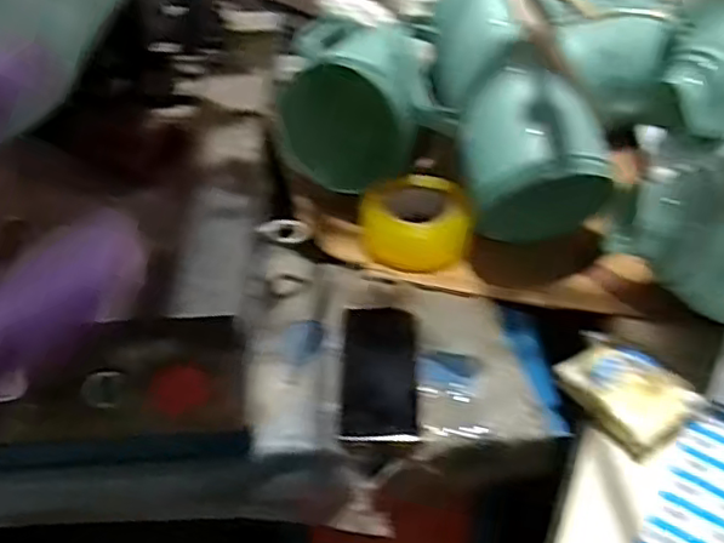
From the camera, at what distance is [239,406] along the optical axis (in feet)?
2.006

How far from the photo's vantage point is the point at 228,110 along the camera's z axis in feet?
2.595

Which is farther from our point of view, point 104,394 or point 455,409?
point 455,409

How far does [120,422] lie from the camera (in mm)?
607

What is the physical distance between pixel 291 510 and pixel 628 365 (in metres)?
0.323

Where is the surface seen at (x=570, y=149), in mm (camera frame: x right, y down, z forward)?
(215, -126, 732)

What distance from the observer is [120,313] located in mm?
501

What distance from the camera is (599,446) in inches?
23.76

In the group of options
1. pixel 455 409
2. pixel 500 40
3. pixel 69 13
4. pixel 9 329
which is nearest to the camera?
pixel 9 329

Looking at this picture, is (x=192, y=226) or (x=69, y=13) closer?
(x=69, y=13)

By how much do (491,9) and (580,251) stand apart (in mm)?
282

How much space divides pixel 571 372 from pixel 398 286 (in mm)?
226

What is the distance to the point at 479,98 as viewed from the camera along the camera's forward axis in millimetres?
762

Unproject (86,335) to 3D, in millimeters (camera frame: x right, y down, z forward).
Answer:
(-217, 50, 578)

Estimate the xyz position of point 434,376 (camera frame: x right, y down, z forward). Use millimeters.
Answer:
(69, 99, 680)

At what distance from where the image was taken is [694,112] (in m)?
0.808

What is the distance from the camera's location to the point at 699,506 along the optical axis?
562mm

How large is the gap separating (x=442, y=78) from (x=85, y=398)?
1.608 ft

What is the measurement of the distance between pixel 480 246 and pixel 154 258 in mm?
381

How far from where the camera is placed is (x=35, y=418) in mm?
590

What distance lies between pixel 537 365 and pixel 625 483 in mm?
149

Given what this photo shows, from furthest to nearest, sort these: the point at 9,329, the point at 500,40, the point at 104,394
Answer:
the point at 500,40
the point at 104,394
the point at 9,329

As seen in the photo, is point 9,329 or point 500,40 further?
point 500,40
